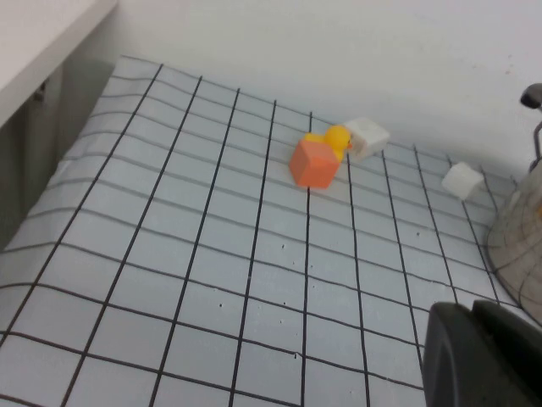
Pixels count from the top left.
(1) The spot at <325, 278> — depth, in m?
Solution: 0.442 m
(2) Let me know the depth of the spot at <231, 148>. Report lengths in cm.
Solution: 54.6 cm
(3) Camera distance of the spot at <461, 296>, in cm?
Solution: 48.4 cm
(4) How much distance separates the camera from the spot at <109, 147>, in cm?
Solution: 48.2 cm
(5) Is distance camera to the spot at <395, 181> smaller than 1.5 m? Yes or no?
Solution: Yes
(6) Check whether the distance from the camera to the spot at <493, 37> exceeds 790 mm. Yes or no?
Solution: No
